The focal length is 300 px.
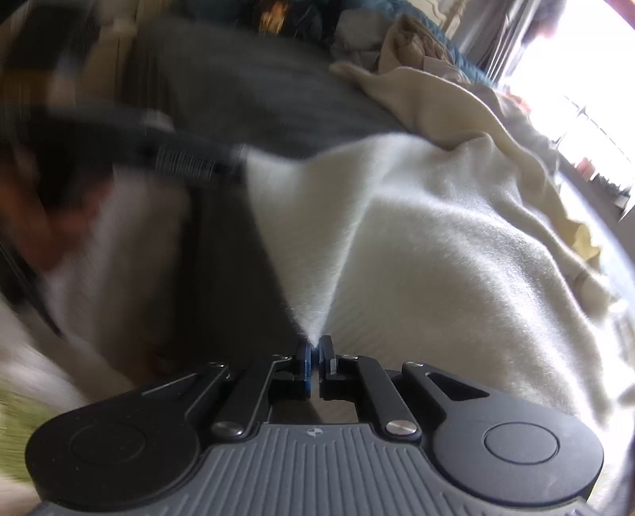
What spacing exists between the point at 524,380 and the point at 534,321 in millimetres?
60

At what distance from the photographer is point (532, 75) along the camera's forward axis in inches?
62.03

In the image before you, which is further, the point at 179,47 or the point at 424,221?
the point at 179,47

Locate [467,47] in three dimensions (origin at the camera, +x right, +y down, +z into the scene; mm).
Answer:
(1130, -1699, 1522)

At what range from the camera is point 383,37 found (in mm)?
570

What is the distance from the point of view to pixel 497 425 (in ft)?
0.168

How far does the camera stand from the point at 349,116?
0.343 m

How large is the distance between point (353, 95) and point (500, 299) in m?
0.392

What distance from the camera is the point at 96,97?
61.1 centimetres

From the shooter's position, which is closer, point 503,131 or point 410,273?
point 410,273

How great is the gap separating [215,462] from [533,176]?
0.545 metres

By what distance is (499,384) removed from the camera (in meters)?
0.155

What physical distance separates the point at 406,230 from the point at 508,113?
1.477 ft

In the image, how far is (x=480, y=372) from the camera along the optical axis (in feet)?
0.527

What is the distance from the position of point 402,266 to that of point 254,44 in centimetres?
62.9

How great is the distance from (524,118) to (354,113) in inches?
14.58

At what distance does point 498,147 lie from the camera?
14.17 inches

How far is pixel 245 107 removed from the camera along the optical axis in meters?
0.302

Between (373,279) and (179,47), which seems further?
(179,47)

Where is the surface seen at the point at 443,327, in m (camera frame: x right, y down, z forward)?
(0.081, 0.035, 0.176)

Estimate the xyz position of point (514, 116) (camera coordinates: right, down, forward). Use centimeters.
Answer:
(37.5, -29.8, 41.2)

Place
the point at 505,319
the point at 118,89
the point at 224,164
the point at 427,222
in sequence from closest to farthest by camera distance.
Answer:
the point at 224,164 → the point at 505,319 → the point at 427,222 → the point at 118,89

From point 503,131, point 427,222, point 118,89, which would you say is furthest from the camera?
point 118,89
